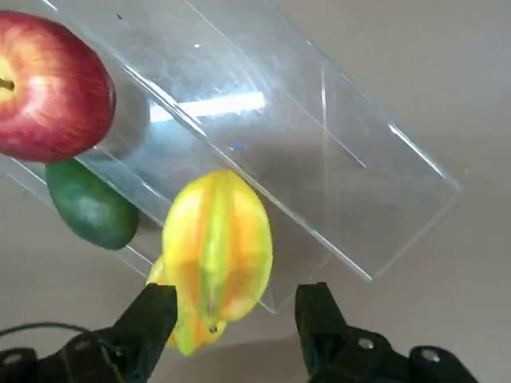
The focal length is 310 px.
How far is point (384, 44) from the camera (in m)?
0.299
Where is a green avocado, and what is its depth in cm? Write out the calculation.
Location: (91, 207)
Edge pixels: (46, 172), (130, 240)
Span in pixels = √((130 − 46)² + (240 − 172)²) = 108 px
Real span ≈ 8.7 cm
Distance from the camera = focal length × real span ÷ span in pixels = 310 × 8.7 ÷ 108 = 25.0 cm
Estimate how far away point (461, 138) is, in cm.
32.0
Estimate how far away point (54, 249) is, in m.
0.339
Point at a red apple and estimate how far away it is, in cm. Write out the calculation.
Location: (57, 92)
Edge pixels: (57, 24), (57, 159)
Span in pixels = 159 − 24 = 135 px
Real span ≈ 7.1 cm
Distance from the camera = focal length × real span ÷ span in pixels = 310 × 7.1 ÷ 135 = 16.3 cm
